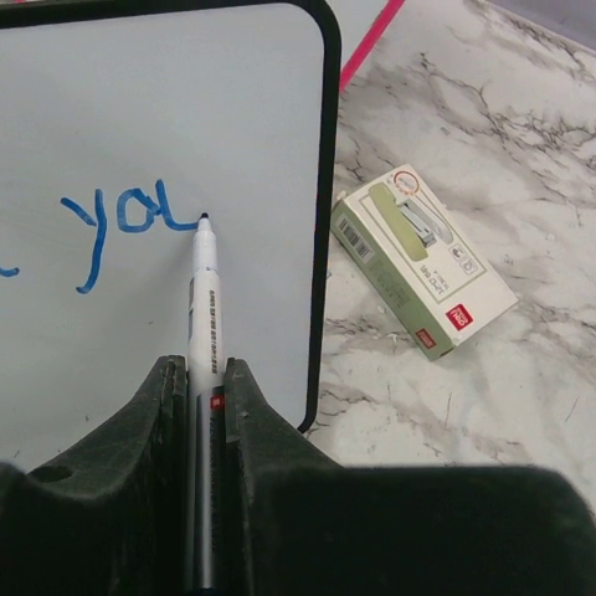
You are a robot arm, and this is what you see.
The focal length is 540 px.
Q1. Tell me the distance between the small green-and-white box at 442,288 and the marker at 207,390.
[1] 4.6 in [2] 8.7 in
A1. [2] 8.7 in

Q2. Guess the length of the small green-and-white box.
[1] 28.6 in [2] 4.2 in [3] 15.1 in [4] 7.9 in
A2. [2] 4.2 in

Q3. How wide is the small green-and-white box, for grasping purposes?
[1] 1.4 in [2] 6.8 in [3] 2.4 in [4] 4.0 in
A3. [3] 2.4 in

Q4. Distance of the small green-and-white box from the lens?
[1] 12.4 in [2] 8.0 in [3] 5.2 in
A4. [1] 12.4 in

